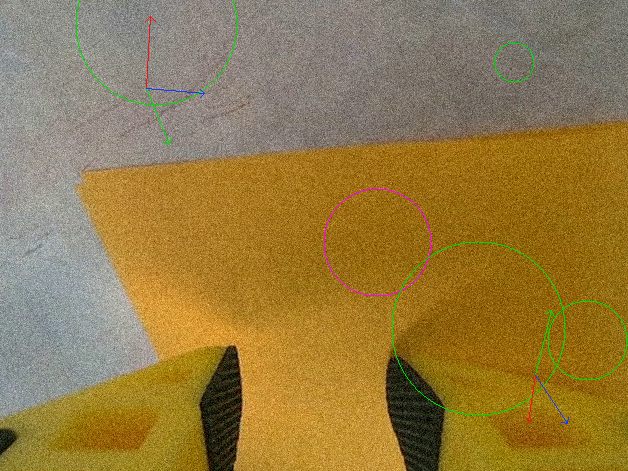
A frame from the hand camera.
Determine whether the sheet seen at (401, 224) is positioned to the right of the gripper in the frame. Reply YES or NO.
YES

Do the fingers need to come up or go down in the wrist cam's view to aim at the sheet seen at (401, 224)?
up

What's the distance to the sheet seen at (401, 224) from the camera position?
about 3.0 in

